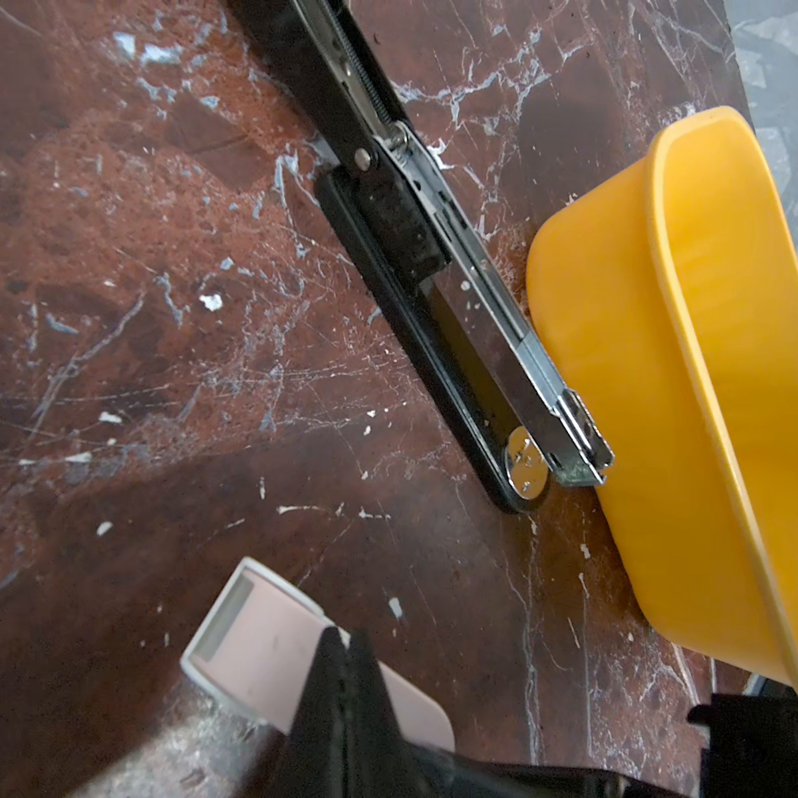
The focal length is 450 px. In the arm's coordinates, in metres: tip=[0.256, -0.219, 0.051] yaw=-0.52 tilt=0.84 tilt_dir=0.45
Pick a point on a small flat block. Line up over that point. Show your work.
Small flat block: at (263, 657)
Where the gripper would land: (308, 636)
Error right in the picture ≈ -0.011 m
Error up in the picture ≈ -0.004 m
Picture right, in the arm's axes = (cos(yaw), sin(yaw)) = (cos(-0.52), sin(-0.52)) = (0.868, -0.497)
Picture up, in the arm's axes = (-sin(yaw), cos(yaw)) = (0.497, 0.868)
Move = error right * picture right + error up * picture up = -0.011 * (0.868, -0.497) + (-0.004) * (0.497, 0.868) = (-0.012, 0.002) m
Target = tip + move = (0.256, -0.219) + (-0.012, 0.002) = (0.244, -0.217) m
Distance to move = sqrt((-0.012)^2 + 0.002^2) = 0.012 m
Lined up already (within 0.02 m)? 0.012 < 0.02, so yes
